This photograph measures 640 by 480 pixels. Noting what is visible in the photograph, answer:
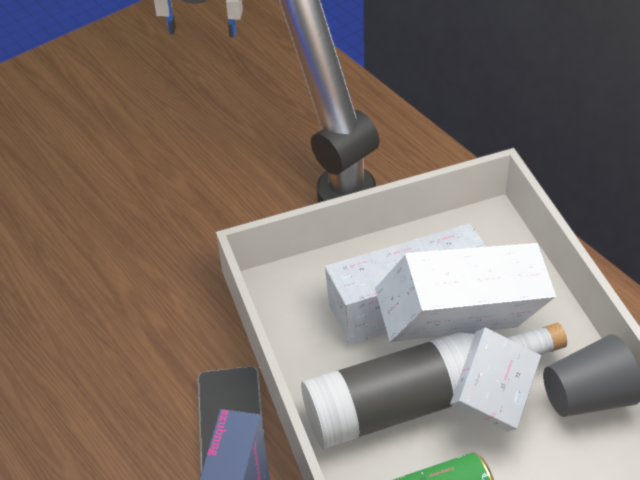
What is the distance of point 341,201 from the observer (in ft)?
4.45

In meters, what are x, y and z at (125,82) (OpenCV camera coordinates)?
(-0.293, -0.237, 1.647)

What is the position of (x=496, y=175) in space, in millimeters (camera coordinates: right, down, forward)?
(230, -84, 1421)

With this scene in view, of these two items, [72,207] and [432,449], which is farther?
[72,207]

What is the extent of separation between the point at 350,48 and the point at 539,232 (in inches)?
65.16

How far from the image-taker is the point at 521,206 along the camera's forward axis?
1.41 metres

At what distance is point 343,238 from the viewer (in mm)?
1406

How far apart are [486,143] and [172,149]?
70.6 centimetres

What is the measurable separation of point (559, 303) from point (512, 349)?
0.582 feet

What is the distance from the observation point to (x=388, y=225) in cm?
141.8

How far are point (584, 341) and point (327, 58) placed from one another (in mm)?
453

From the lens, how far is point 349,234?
140.4cm

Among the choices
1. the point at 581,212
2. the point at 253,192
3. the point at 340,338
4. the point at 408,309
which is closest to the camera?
the point at 408,309

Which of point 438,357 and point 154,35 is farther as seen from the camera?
point 154,35

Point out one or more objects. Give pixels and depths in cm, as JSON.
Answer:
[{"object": "cup", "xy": [594, 379], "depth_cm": 116.8}]

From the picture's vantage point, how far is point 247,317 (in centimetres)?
126.3

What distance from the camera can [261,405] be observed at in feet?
4.10

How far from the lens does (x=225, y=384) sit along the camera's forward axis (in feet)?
4.13
